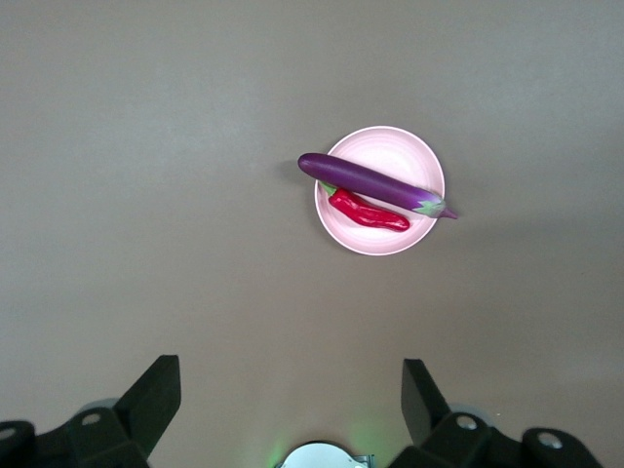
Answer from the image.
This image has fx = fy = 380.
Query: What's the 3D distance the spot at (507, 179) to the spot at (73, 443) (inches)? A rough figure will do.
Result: 25 inches
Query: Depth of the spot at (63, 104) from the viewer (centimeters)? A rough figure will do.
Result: 59 centimeters
